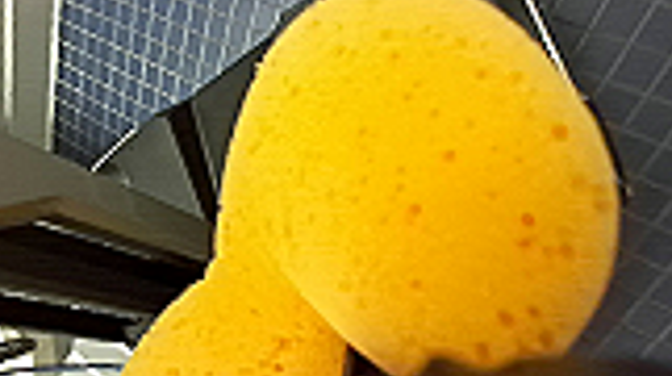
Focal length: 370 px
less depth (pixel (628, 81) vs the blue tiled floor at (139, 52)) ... pixel (628, 81)
